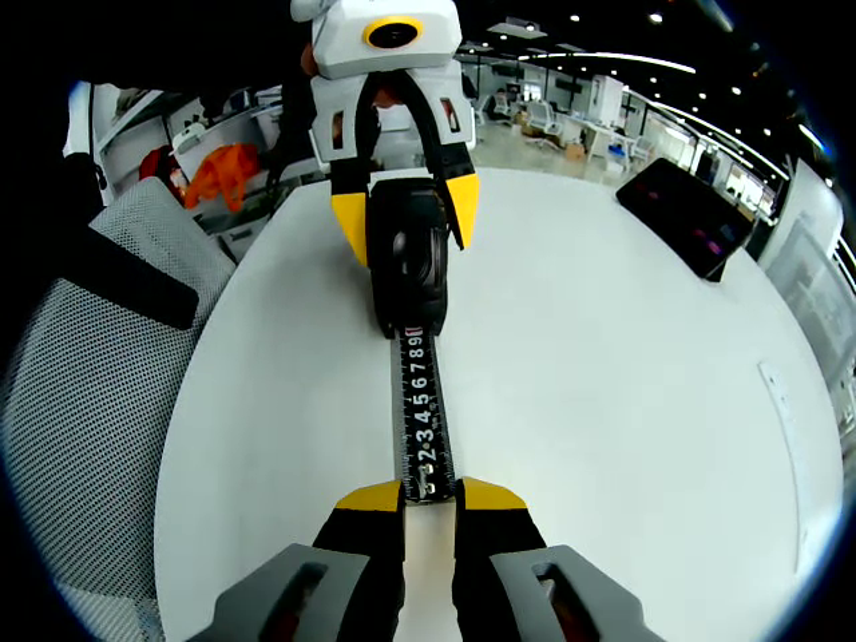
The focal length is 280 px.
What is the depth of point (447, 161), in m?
0.150
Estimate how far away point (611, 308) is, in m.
0.205
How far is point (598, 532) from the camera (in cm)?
10.5
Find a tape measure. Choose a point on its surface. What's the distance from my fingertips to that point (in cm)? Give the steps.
Where the fingertips would meet: at (439, 470), depth ≈ 12.5 cm
Tape measure: at (423, 434), depth ≈ 13.0 cm
Forward = object depth - fingertip depth = 13.0 - 12.5 = 0.5 cm
Right of the fingertips ≈ -0.8 cm
Down from the fingertips ≈ -1.7 cm
Straight-line distance = √(forward² + right² + down²) = √(0.5² + (-0.8)² + (-1.7)²) = 1.9 cm
